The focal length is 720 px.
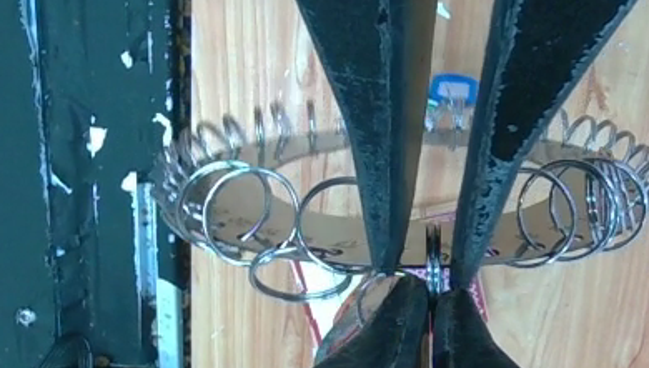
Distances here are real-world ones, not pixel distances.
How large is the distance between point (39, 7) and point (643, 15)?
0.29 metres

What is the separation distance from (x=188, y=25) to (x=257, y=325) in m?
0.16

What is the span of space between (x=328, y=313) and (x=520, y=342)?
0.358 feet

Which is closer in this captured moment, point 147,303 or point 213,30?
point 213,30

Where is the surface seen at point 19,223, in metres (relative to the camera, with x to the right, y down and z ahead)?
(-0.153, 0.021, 0.400)

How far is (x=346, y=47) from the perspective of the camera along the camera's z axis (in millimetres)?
100

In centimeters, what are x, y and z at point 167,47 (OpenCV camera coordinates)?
(-7.4, -6.6, 37.2)

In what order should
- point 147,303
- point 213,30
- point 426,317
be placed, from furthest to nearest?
point 147,303, point 213,30, point 426,317

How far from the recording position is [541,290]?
378mm

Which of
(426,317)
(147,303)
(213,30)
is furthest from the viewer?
(147,303)

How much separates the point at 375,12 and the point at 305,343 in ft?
1.08

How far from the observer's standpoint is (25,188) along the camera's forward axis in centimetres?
39.5

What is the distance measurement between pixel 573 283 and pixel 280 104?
183 millimetres

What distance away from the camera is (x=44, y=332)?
1.354ft

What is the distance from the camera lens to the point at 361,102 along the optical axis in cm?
10.7

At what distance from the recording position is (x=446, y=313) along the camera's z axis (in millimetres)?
121

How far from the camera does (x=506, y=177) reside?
11.2cm

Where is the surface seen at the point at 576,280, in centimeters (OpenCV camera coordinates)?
(13.9, 5.3, 37.4)

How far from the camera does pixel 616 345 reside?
1.250ft

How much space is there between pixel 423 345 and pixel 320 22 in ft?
0.17

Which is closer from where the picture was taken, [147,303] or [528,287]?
[528,287]

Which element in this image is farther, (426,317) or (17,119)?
(17,119)

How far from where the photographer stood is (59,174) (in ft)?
1.29
